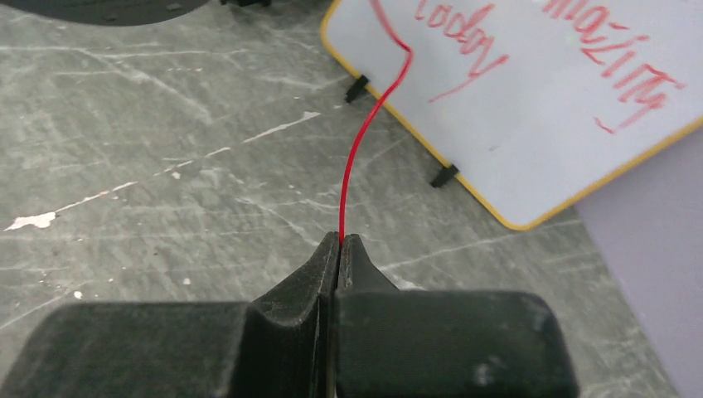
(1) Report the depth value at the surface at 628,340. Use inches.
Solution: 18.6 inches
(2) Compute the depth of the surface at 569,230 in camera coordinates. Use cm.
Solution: 49.0 centimeters
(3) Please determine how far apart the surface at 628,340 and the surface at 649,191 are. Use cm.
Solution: 20.6 centimeters
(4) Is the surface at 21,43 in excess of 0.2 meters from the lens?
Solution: yes
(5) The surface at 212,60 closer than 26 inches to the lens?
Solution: yes
